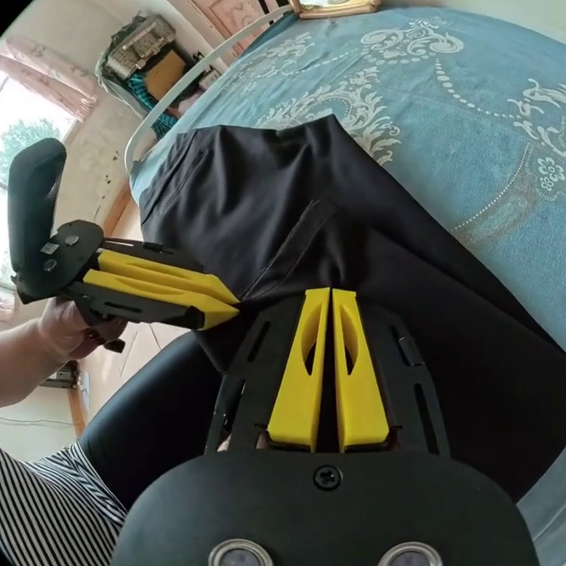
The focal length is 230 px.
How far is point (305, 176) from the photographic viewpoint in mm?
264

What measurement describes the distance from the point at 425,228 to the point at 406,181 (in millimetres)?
77

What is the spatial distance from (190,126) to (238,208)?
18.91 inches

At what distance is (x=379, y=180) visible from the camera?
20.6 cm

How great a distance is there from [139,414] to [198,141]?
455 millimetres

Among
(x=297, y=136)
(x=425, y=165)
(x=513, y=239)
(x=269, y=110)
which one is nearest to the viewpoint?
(x=513, y=239)

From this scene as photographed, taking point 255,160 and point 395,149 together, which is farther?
point 255,160

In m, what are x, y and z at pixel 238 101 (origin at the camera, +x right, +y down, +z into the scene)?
(-0.128, -0.441, 0.478)

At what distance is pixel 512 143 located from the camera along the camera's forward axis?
153 millimetres

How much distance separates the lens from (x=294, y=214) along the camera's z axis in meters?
0.257

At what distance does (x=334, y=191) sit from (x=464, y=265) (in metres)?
0.151

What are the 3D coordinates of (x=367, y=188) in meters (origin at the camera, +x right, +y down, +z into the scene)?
(0.082, -0.096, 0.213)

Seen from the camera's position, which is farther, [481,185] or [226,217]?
[226,217]

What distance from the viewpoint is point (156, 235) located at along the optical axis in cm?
37.3

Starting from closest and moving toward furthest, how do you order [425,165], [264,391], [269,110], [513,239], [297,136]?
[264,391], [513,239], [425,165], [297,136], [269,110]

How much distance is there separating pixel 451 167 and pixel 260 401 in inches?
10.95

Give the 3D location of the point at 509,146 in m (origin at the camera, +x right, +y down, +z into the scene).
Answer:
(0.248, -0.168, 0.154)

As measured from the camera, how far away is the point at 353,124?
0.912 ft

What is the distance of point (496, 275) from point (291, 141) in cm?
29.3

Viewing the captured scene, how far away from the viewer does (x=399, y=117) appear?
241 millimetres

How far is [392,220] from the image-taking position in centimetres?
19.3

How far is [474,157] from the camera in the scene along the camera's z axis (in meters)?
0.178
